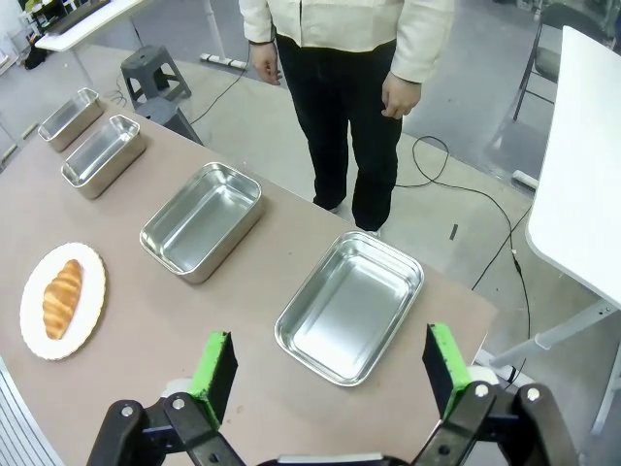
Q1. Looking at this photo, what's the depth of pixel 182,149 in centimeters?
A1. 65.9 centimetres

Q2. Is pixel 358,52 more than 50 centimetres from where the picture was taken? Return a boolean.
A2. true

Q3. From the camera, how far is pixel 562,370 in centimeters?
A3. 112.2 centimetres

Q4. How far is pixel 545,116 away from pixel 358,52 in centimeters?
A4. 192.2 centimetres

Q5. What's nearer the camera in this picture, pixel 545,116 or pixel 385,65?
A5. pixel 385,65

Q6. distance camera pixel 573,218
Give it in centimeters.
A6. 51.5 centimetres

